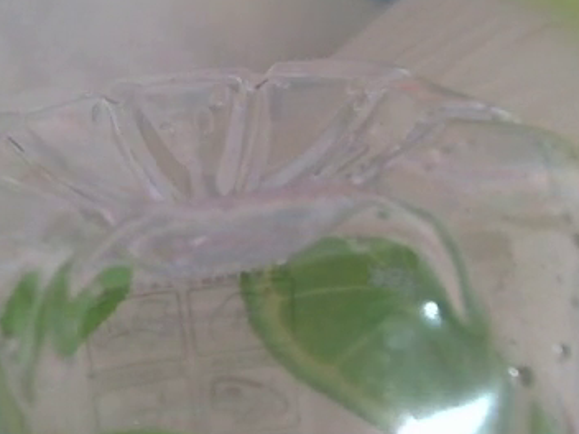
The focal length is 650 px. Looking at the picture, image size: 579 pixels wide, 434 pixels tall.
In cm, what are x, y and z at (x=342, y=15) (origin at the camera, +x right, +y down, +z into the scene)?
(4.0, -15.2, 49.4)

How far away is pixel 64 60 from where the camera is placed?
1.078ft

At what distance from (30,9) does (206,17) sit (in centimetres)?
11.4

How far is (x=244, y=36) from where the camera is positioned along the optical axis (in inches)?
16.46

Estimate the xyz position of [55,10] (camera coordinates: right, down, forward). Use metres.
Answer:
(-0.123, -0.108, 0.334)

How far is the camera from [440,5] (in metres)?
0.241

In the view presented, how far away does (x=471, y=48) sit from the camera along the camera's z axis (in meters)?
0.217

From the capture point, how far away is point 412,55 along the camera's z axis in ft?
0.803

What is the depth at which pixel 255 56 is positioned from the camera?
42.0 centimetres

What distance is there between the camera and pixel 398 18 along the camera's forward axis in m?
0.267

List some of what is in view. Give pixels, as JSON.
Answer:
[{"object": "clear green-labelled bottle", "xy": [231, 400]}]

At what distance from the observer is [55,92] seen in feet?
1.047
